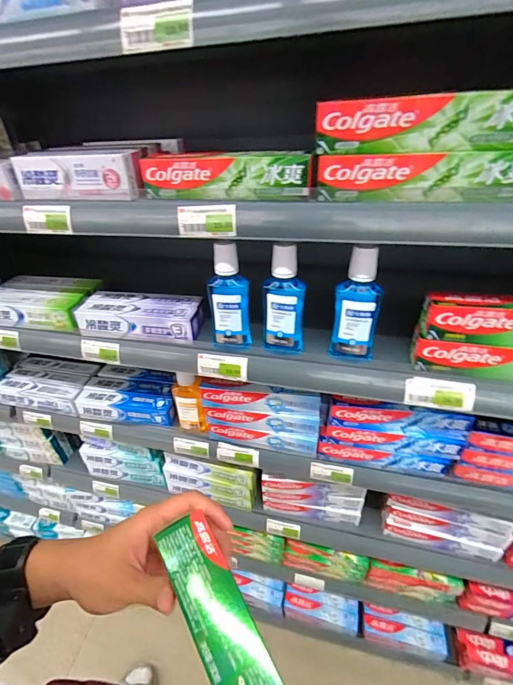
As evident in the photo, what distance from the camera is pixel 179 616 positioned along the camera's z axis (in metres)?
1.20

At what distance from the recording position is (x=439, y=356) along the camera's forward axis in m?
0.54

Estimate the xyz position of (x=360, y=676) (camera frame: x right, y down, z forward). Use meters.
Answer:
(0.316, 1.028, 1.150)

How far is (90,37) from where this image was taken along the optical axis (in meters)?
0.38

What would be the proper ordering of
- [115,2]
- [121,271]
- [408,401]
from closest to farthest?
[115,2] → [408,401] → [121,271]

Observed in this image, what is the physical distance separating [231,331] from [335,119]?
0.33 metres

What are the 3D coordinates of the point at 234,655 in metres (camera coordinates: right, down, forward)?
(-0.017, 0.217, 0.253)

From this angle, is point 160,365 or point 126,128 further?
point 126,128

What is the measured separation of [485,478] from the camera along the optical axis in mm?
659

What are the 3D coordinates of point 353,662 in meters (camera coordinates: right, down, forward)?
(0.299, 1.003, 1.169)

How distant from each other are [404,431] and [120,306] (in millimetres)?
555

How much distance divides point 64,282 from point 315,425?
0.59 m

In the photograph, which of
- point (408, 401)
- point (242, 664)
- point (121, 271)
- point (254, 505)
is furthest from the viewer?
point (121, 271)

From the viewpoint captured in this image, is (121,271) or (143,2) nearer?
(143,2)

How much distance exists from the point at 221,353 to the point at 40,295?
40.0 centimetres

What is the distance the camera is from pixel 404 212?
16.88 inches

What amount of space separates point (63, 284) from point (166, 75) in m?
0.46

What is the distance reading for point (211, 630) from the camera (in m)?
0.26

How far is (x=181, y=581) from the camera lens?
27.1 centimetres

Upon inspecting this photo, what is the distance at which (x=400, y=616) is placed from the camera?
3.358ft

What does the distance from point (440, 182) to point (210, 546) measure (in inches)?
16.90

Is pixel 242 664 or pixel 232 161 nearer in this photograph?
pixel 242 664

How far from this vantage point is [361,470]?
2.349ft
